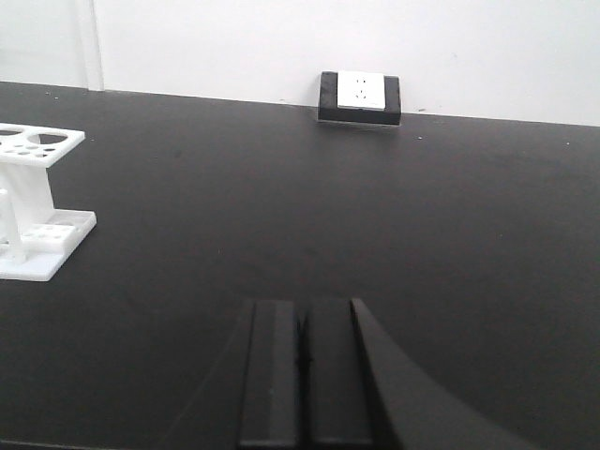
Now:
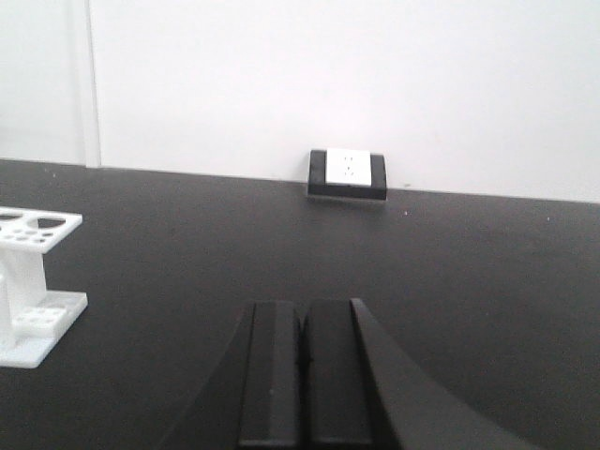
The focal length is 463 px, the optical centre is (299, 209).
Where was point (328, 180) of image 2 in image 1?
[339, 104]
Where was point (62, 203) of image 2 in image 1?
[64, 123]
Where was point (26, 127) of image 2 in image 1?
[24, 48]
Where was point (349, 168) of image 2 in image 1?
[361, 91]
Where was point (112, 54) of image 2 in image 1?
out of view
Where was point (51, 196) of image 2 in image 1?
[53, 118]
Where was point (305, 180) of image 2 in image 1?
[315, 104]
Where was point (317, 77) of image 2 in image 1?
out of view
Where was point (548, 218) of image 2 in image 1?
[568, 143]
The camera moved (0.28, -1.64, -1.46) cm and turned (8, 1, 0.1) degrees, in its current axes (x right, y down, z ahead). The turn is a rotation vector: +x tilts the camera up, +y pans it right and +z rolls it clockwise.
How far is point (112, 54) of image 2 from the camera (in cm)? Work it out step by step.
Same point in image 1: out of view, so can't triangulate
Estimated depth: about 86.8 cm
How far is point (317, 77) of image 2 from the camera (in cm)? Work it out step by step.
Same point in image 1: out of view, so can't triangulate
Estimated depth: about 88.0 cm
